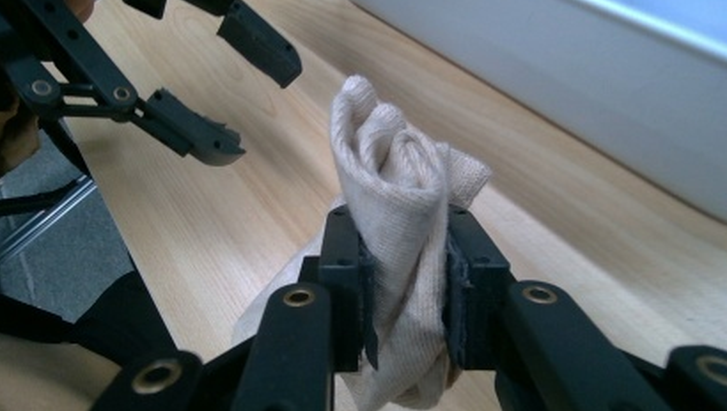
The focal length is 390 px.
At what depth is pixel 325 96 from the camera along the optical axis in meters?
0.24

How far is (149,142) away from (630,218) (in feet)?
0.96

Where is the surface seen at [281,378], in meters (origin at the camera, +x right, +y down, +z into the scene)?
(-0.011, 0.022, 0.050)

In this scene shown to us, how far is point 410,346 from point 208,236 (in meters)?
0.18

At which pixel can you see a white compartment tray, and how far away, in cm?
(612, 75), 13.5 cm

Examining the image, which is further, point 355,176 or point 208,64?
point 208,64

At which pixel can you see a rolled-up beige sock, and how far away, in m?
[398, 208], 0.078 m

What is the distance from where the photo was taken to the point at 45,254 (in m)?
1.21

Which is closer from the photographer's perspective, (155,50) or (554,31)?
(554,31)

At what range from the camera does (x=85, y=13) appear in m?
0.18

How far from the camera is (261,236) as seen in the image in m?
0.22

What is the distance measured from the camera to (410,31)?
0.770 ft

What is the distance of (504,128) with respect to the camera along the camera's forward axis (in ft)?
0.66

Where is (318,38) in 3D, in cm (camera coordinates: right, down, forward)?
(-3.1, -11.6, 26.8)

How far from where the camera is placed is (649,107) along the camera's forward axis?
0.13 m

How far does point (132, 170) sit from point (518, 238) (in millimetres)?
252

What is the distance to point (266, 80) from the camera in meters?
0.27

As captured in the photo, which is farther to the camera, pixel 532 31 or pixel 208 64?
pixel 208 64

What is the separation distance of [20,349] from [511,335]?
0.35 metres
